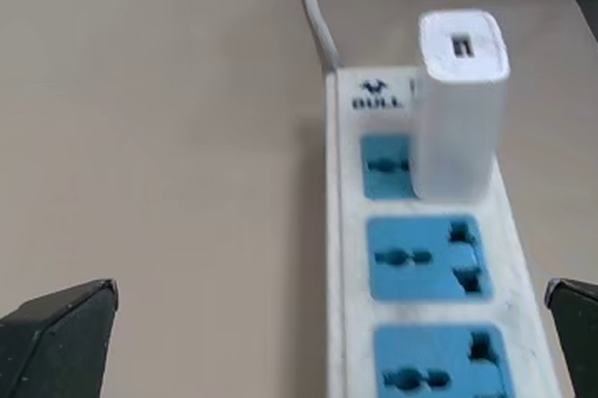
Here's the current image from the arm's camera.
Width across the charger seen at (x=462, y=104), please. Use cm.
2.5 centimeters
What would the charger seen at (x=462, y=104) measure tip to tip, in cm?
5.6 centimeters
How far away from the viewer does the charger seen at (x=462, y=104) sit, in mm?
181 millimeters
